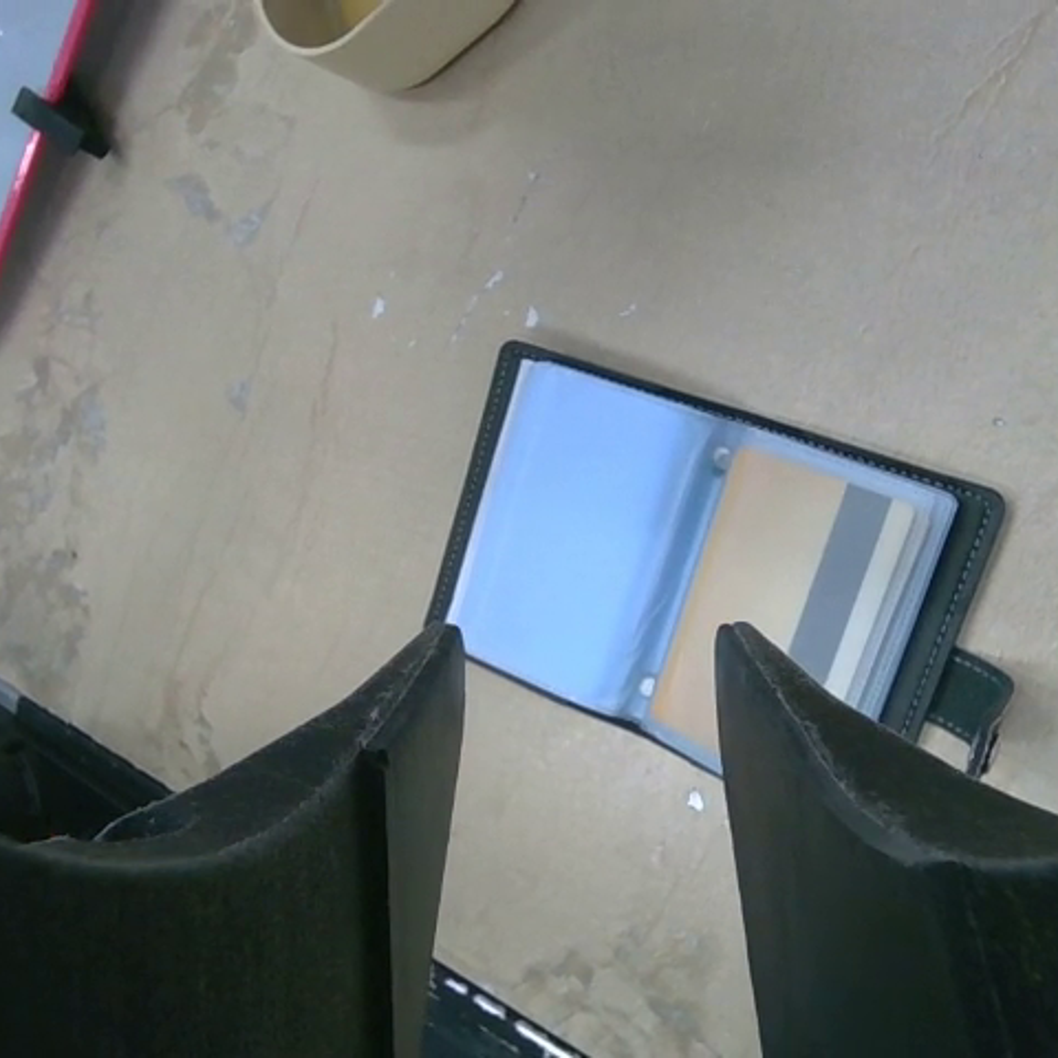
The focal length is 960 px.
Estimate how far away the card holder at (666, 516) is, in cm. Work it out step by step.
Real span ≈ 16.9 cm
Edge pixels: (459, 507), (1003, 675)
Apparent span = √((1003 − 459)² + (675 − 507)²) = 569 px
Distance from the camera = focal length × real span / apparent span = 960 × 16.9 / 569 = 28.5 cm
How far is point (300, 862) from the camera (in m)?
0.069
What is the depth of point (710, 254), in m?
0.287
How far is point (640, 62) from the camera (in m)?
0.299
